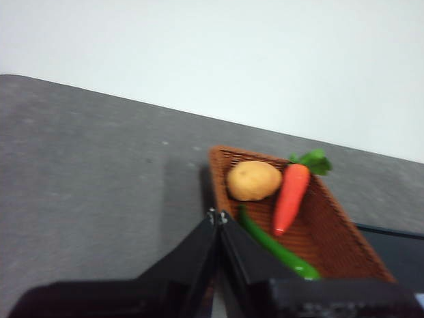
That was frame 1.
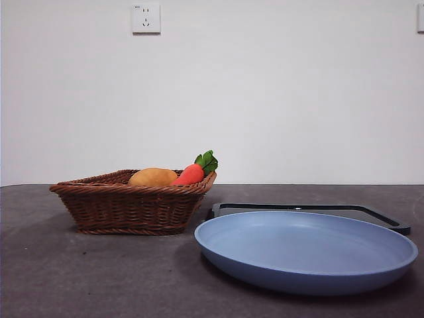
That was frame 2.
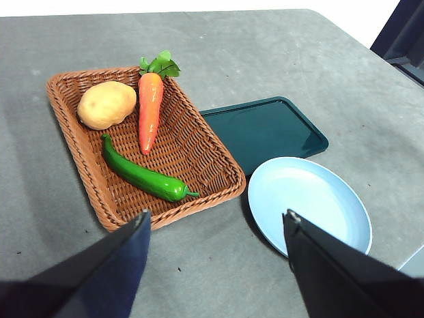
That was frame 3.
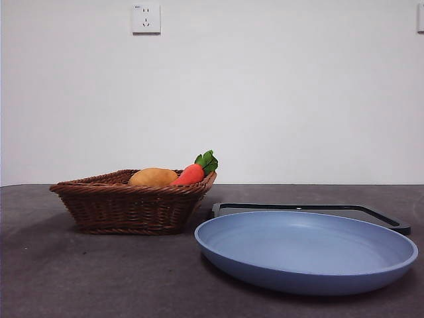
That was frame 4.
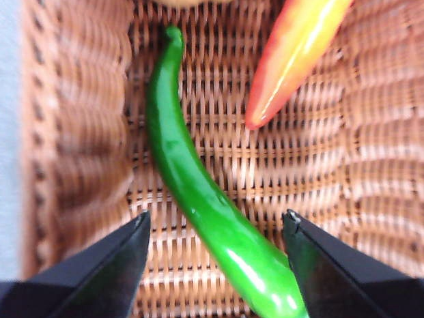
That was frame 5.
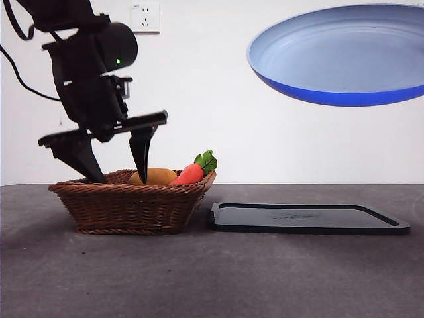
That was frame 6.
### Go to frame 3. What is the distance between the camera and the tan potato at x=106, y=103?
The depth is 450 mm.

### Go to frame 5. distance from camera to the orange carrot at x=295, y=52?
It's about 165 mm away.

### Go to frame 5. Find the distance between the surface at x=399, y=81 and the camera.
It's 169 mm away.

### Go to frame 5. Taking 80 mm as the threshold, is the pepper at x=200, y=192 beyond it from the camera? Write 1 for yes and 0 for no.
1

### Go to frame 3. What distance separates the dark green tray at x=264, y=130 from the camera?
Roughly 591 mm from the viewpoint.

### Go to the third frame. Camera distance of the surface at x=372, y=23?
Estimated at 1408 mm.

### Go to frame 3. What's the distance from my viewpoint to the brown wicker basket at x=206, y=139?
Depth: 458 mm.

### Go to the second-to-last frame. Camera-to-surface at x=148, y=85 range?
Somewhere near 176 mm.

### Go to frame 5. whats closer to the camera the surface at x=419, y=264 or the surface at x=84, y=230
It looks like the surface at x=84, y=230 is nearer.

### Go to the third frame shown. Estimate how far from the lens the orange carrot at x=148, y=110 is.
Close to 478 mm.

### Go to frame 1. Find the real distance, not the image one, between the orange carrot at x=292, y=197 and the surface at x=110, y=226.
My estimate is 258 mm.

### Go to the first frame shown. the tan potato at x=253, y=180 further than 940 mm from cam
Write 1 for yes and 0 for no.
0

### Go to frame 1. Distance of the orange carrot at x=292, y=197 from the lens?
Roughly 462 mm.

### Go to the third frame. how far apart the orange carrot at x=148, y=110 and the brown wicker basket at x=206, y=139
Around 103 mm, point to point.

